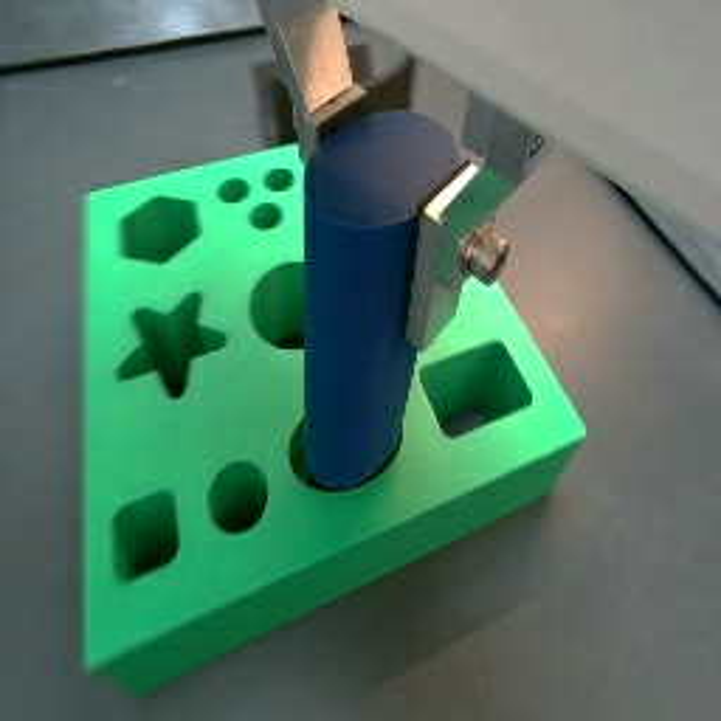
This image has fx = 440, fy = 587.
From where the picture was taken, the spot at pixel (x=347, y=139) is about 13.1 centimeters away.
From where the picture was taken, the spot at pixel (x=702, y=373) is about 30.0 centimeters away.
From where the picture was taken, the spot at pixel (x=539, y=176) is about 40.3 centimeters away.
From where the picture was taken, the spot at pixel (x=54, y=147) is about 40.2 centimeters away.
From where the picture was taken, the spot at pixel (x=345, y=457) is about 17.3 centimeters away.
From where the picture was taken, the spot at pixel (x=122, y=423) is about 20.9 centimeters away.
